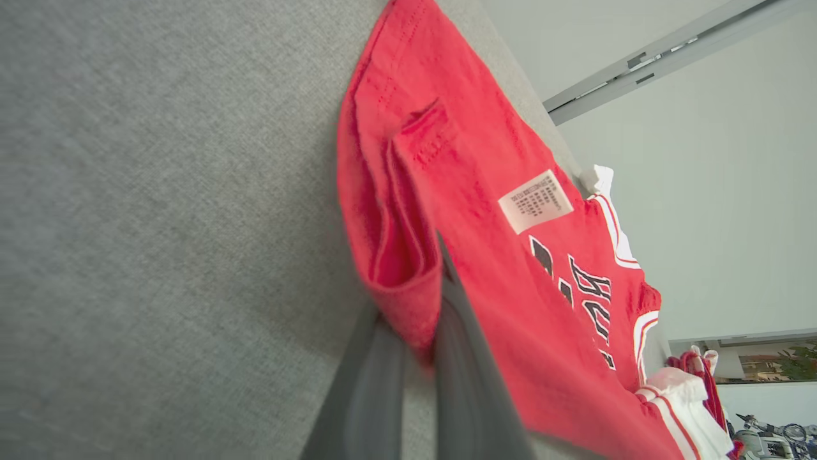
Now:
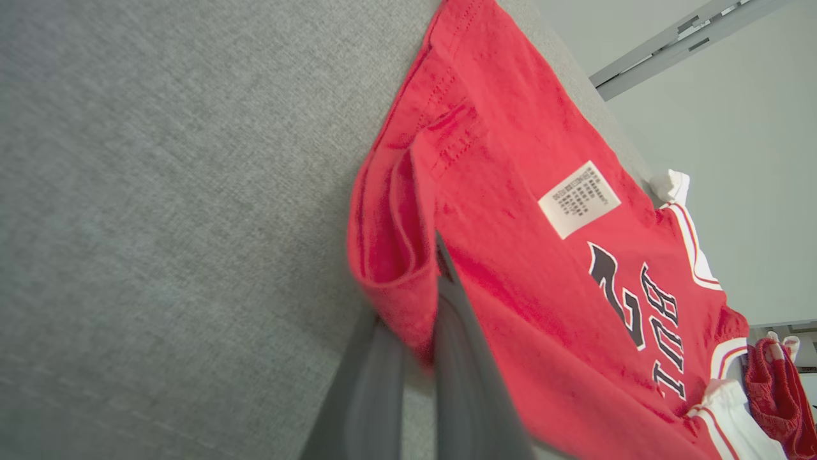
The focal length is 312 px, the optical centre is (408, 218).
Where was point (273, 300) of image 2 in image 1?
[182, 301]
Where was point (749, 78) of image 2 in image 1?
[688, 113]
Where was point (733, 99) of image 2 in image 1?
[673, 130]
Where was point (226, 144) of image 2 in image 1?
[143, 139]
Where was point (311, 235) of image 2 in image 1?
[229, 237]
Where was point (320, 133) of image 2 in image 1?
[249, 135]
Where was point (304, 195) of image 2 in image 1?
[226, 196]
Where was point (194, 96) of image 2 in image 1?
[112, 88]
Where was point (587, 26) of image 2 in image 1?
[548, 51]
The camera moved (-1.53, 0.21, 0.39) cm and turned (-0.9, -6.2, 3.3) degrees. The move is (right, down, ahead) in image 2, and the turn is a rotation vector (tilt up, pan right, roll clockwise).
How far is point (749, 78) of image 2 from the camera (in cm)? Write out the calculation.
In image 1: (688, 113)
Lens distortion: too large to triangulate
Depth by eye ≈ 58.2 cm
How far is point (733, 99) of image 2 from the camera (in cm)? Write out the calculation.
In image 1: (673, 130)
Lens distortion: too large to triangulate
Depth by eye ≈ 61.6 cm
